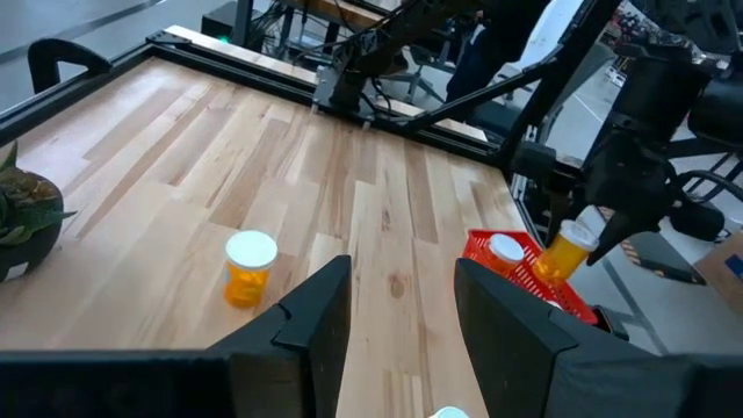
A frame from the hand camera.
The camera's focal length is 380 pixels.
[request] To center the basket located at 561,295 on the gripper's axis, what sideways and vertical motion is required? No need to be exact.
[reply] right by 9 inches, down by 8 inches
[request] Approach-axis distance from fingertips to the basket, please. No need to be exact.
[reply] 12 inches
[request] How far are the pincers' tips from the round white cap located at 251,249? No need to be exact.
[reply] 10 inches
